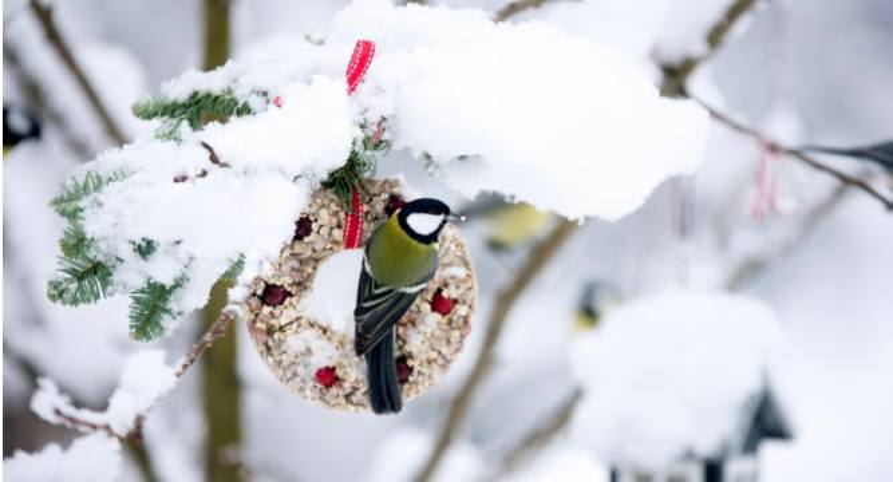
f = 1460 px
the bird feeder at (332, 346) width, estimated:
14.1 cm
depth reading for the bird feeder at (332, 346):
93.3 cm
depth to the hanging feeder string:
83.9 cm
